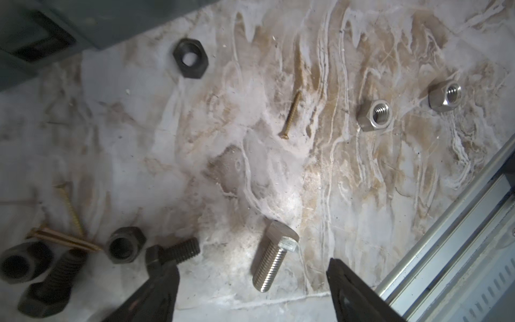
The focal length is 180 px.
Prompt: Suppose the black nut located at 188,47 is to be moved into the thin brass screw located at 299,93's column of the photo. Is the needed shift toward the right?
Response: yes

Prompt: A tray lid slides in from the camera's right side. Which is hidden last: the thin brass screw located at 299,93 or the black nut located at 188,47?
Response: the black nut

